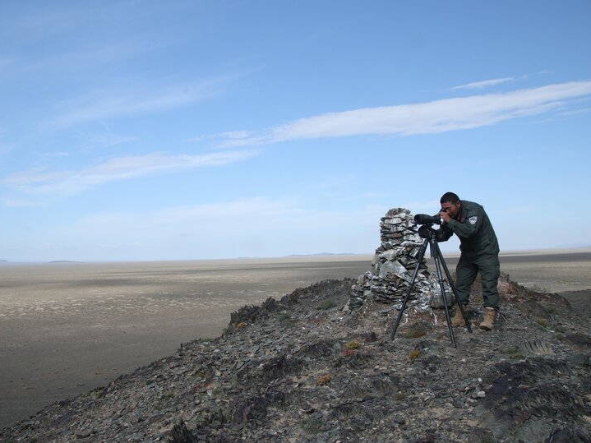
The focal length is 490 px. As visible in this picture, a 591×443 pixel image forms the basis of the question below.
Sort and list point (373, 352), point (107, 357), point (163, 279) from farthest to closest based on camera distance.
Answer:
point (163, 279) > point (107, 357) > point (373, 352)

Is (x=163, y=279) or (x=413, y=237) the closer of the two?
(x=413, y=237)

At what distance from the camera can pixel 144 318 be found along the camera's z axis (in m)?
28.3

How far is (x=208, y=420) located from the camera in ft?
27.2

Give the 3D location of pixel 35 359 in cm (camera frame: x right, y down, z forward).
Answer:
(-979, 521, 1855)

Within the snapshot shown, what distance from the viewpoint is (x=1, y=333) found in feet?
80.1

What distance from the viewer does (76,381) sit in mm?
15315

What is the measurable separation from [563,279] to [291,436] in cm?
4246

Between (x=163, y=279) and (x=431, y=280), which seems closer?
(x=431, y=280)

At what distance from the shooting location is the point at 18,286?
5909cm

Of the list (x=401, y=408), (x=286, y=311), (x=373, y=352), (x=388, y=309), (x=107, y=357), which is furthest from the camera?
(x=107, y=357)

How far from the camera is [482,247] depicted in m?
9.72

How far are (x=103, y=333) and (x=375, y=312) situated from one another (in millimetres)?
16610

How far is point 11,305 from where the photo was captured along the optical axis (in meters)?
36.8

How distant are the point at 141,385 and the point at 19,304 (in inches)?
1232

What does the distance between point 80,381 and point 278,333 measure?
23.0ft

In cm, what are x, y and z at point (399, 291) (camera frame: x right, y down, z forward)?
(254, 171, 1211)

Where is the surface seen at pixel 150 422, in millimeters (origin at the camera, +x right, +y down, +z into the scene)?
(-2624, 3656, 8940)

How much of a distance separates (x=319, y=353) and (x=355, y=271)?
5898cm

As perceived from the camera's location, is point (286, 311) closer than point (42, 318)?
Yes

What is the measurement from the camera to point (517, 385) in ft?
24.4

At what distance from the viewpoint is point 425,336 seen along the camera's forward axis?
10301 mm

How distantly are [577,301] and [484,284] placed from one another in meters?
15.3
